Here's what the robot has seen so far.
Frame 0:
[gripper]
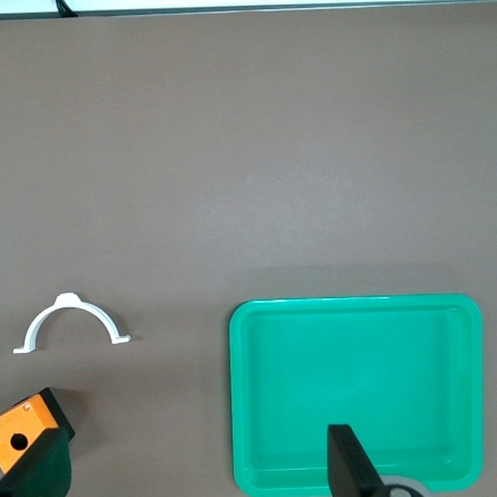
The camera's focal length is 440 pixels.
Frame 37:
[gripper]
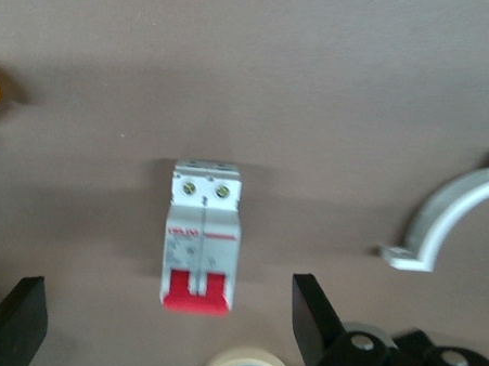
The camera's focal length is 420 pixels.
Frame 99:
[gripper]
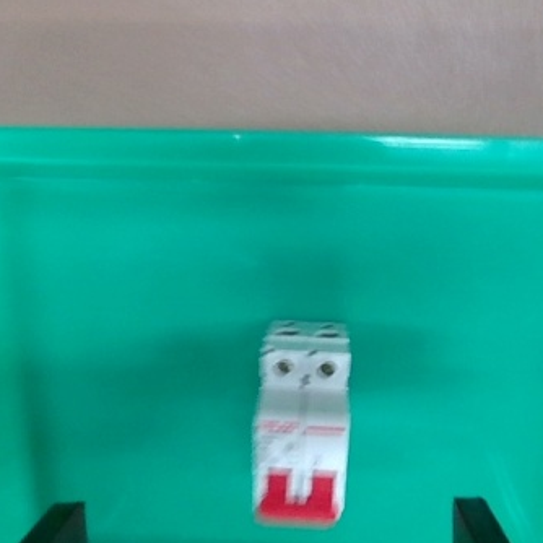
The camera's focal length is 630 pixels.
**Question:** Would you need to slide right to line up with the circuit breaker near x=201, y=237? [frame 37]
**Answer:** yes

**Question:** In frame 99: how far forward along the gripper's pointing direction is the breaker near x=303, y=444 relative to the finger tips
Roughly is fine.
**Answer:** 8cm

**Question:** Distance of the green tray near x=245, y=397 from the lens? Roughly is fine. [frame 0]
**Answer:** 58cm

